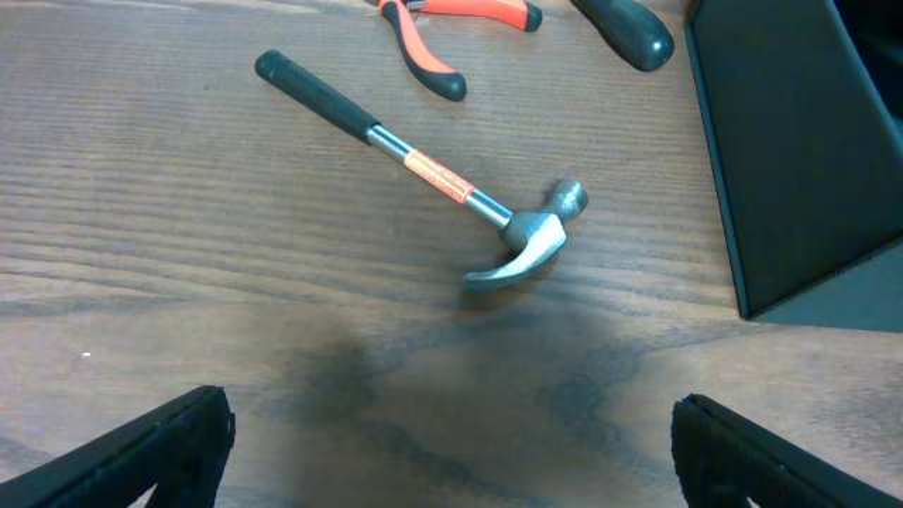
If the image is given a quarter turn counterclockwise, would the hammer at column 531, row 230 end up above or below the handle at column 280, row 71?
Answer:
above
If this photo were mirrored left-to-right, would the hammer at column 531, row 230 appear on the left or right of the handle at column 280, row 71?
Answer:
left
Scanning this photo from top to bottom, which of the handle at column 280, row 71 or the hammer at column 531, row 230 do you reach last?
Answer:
the hammer
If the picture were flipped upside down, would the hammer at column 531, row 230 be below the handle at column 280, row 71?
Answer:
no
